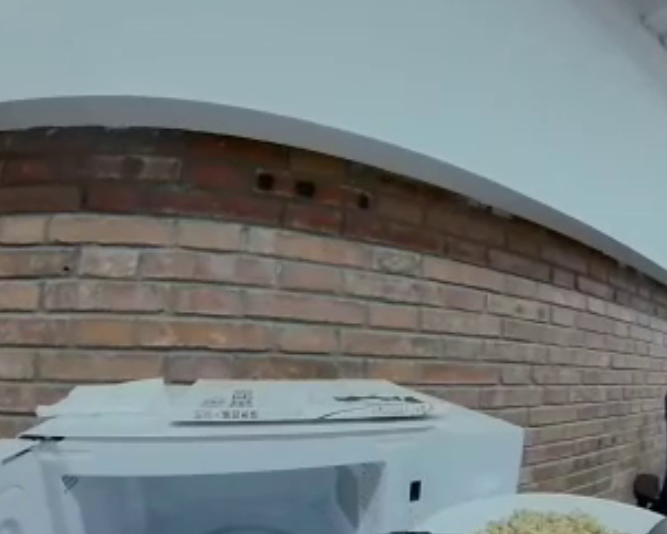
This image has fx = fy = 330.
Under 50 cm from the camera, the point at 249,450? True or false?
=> true
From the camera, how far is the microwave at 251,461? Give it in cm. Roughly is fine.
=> ~24 cm
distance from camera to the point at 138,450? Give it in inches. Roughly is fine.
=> ~9 in
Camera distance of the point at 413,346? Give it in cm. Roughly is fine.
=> ~68 cm
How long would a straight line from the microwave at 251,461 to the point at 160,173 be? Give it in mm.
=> ~563 mm
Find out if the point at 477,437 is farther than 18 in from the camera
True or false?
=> false
